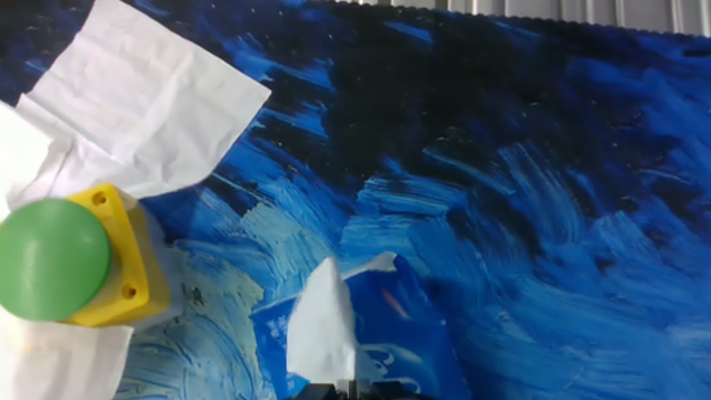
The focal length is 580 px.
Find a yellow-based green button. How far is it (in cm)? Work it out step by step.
Position in the image: (49, 251)
Edges: (6, 219), (89, 302)
Size in pixels = √((89 - 6)² + (302 - 219)²) = 117 px
Physical size ≈ 5.7 cm
Distance = focal length × physical size / size in pixels = 580 × 5.7 / 117 = 28.3 cm
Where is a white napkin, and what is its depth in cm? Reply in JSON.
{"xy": [139, 109], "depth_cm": 38.6}
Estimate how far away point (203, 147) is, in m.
0.380
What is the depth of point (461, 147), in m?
0.378
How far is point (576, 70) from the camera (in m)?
0.390
